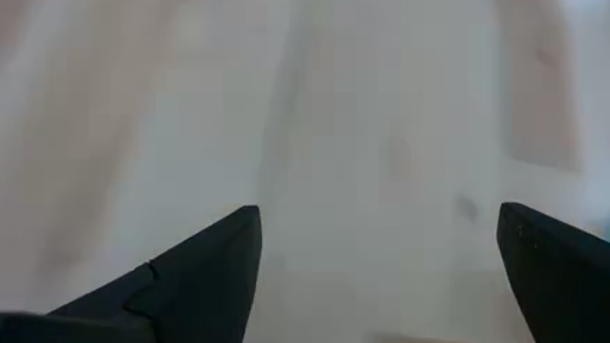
lens-to-pixel [311, 246] distance: 0.150 meters
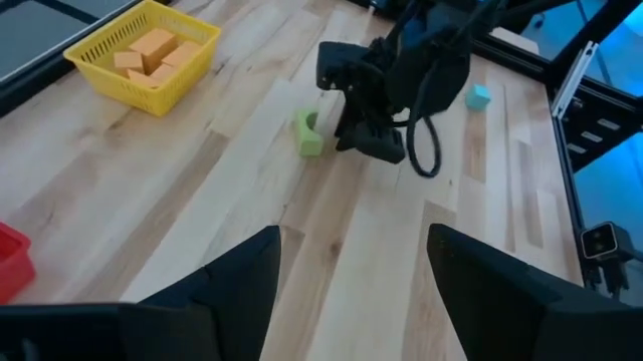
lens-to-pixel [416, 113] distance: 0.292 meters
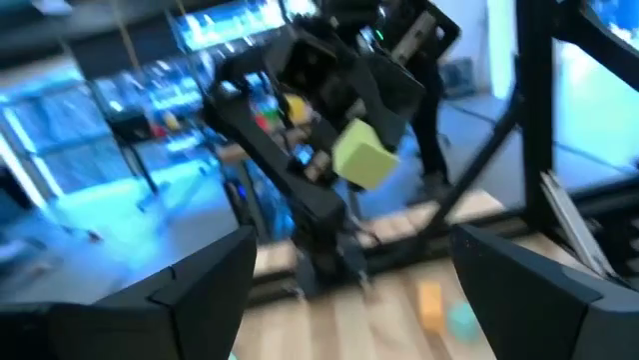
lens-to-pixel [113, 57] distance: 4.113 meters
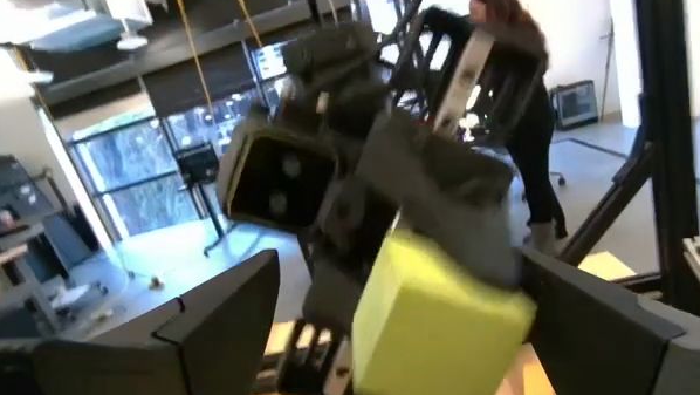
lens-to-pixel [38, 320] distance: 3.114 meters
